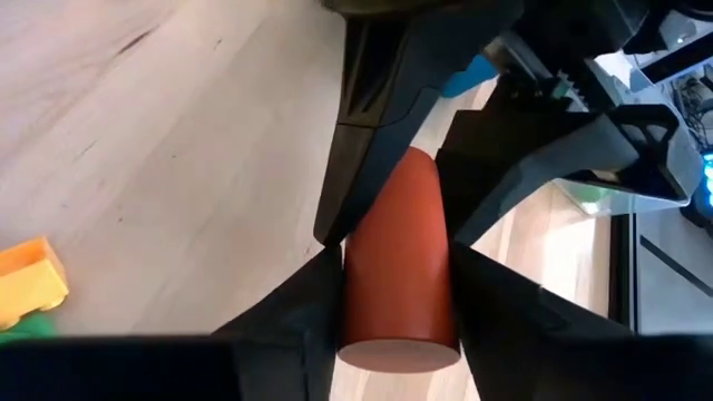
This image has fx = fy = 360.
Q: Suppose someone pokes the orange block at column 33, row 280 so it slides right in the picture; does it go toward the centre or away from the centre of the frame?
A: toward the centre
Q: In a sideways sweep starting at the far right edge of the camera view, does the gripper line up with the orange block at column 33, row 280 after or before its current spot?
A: after
